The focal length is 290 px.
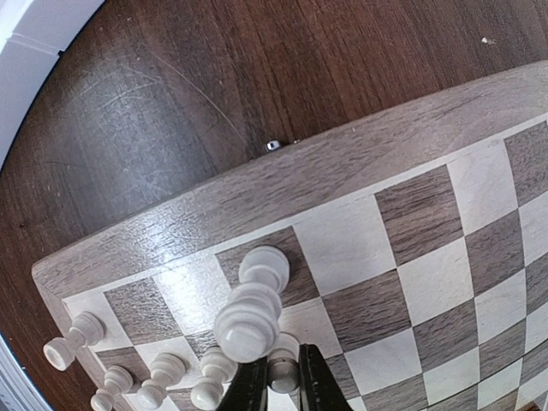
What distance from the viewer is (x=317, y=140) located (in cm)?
9.6

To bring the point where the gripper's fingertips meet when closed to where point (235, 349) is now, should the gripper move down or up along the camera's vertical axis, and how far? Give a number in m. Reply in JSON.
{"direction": "up", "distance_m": 0.023}

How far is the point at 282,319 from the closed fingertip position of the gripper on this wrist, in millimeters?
18

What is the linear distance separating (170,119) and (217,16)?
0.05 metres

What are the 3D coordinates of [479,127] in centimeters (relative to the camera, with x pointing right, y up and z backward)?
(7.7, 2.9, -9.0)

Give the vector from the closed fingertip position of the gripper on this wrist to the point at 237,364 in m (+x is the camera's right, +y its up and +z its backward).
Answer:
(-0.019, -0.014, -0.018)

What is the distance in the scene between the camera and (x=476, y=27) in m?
0.10

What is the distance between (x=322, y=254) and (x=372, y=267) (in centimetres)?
1.9

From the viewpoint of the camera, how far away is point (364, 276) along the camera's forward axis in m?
0.10

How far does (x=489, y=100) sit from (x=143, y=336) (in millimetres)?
178

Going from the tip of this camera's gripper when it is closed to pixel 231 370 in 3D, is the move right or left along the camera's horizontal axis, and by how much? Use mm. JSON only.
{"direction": "left", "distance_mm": 21}

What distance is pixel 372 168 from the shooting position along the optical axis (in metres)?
0.10

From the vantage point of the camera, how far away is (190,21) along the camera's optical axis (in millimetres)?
114

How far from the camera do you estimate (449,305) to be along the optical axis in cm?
10.2

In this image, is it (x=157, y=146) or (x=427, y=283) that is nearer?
(x=427, y=283)

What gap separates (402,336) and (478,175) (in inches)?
2.82

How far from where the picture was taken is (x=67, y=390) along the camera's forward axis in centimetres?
16.3

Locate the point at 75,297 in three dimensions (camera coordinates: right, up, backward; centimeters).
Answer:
(-10.0, -4.6, -11.4)

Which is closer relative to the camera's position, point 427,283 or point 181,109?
point 427,283

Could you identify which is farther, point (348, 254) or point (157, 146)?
point (157, 146)

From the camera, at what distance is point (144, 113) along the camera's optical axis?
123 millimetres

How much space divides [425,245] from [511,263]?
1.91 inches

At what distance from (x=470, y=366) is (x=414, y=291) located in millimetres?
62

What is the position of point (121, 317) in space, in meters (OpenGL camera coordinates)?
(-0.072, -0.052, -0.113)

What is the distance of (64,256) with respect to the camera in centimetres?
11.1
